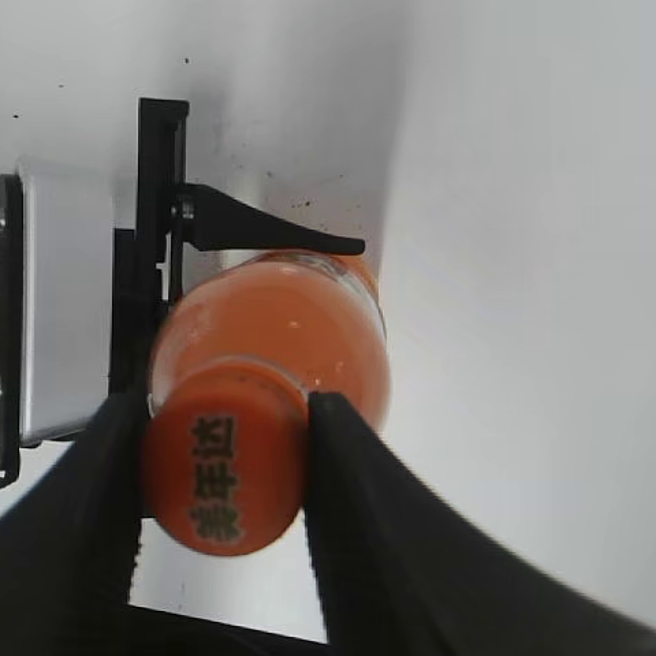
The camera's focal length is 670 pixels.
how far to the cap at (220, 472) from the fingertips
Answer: 1.5 centimetres
